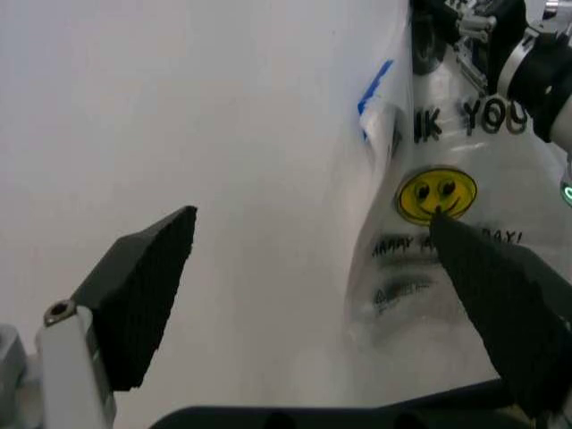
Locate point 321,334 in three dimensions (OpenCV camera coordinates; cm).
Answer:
(5.9, 14.4, 47.4)

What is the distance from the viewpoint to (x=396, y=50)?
0.410 metres

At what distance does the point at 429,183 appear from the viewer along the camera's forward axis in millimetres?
429

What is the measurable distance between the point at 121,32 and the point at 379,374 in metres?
0.546

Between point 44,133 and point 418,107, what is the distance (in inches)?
20.23

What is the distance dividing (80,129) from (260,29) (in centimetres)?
25.7

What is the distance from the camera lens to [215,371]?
46.4 cm

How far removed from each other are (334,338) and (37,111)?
485 mm

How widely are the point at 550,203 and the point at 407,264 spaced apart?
204 millimetres

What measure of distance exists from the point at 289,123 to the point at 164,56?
0.176 metres

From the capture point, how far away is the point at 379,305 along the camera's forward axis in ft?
1.490

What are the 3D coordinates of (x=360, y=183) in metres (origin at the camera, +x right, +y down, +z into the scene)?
(0.113, -0.037, 0.437)

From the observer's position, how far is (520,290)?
0.079 metres

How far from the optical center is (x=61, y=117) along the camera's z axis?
374mm

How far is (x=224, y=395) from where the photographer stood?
473 millimetres

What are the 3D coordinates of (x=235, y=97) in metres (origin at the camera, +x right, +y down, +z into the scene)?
(-0.068, -0.122, 0.397)

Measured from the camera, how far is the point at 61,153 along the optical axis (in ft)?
1.252

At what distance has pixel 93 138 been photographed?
383 mm
